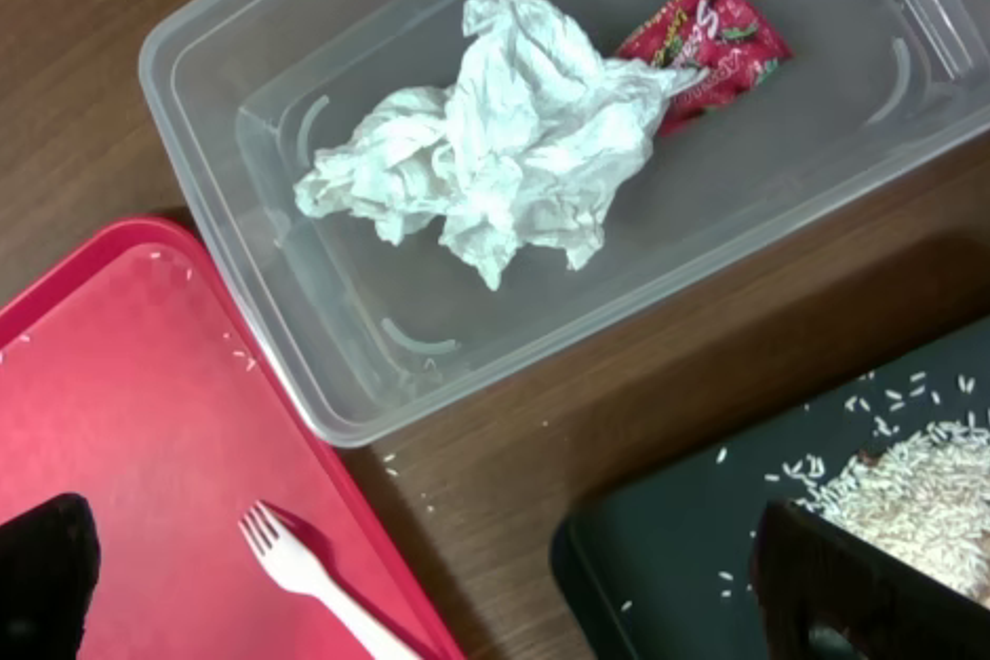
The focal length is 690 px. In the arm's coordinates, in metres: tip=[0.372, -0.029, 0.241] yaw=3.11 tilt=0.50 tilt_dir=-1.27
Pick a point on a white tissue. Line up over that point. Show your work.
White tissue: at (502, 152)
Spot straight below the gripper: (506, 383)
Offset right in the image ≈ -0.003 m
Offset up in the image ≈ 0.100 m
Image right, in the arm's axes = (cos(yaw), sin(yaw)) = (cos(3.11), sin(3.11)) = (-1.000, 0.032)
Image up, in the arm's axes = (-sin(yaw), cos(yaw)) = (-0.032, -1.000)
Move = offset right × image right + offset up × image up = -0.003 × (-1.000, 0.032) + 0.100 × (-0.032, -1.000) = (0.000, -0.100) m
Goal = tip + move = (0.372, -0.029) + (0.000, -0.100) = (0.372, -0.129) m
Length of the move = √(0.000² + (-0.100)²) = 0.100 m
Already lined up (within 0.02 m)? 0.100 ≥ 0.02, so no
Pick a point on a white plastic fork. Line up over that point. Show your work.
White plastic fork: at (291, 564)
Spot straight below the gripper: (506, 383)
Offset right in the image ≈ -0.115 m
Offset up in the image ≈ -0.103 m
Image right, in the arm's axes = (cos(yaw), sin(yaw)) = (cos(3.11), sin(3.11)) = (-1.000, 0.032)
Image up, in the arm's axes = (-sin(yaw), cos(yaw)) = (-0.032, -1.000)
Move = offset right × image right + offset up × image up = -0.115 × (-1.000, 0.032) + (-0.103) × (-0.032, -1.000) = (0.118, 0.099) m
Goal = tip + move = (0.372, -0.029) + (0.118, 0.099) = (0.490, 0.070) m
Length of the move = √(0.118² + 0.099²) = 0.154 m
Already lined up (within 0.02 m)? 0.154 ≥ 0.02, so no
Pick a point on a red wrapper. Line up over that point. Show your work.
Red wrapper: at (708, 30)
Spot straight below the gripper: (506, 383)
Offset right in the image ≈ 0.088 m
Offset up in the image ≈ 0.157 m
Image right, in the arm's axes = (cos(yaw), sin(yaw)) = (cos(3.11), sin(3.11)) = (-1.000, 0.032)
Image up, in the arm's axes = (-sin(yaw), cos(yaw)) = (-0.032, -1.000)
Move = offset right × image right + offset up × image up = 0.088 × (-1.000, 0.032) + 0.157 × (-0.032, -1.000) = (-0.093, -0.154) m
Goal = tip + move = (0.372, -0.029) + (-0.093, -0.154) = (0.279, -0.183) m
Length of the move = √((-0.093)² + (-0.154)²) = 0.180 m
Already lined up (within 0.02 m)? 0.180 ≥ 0.02, so no
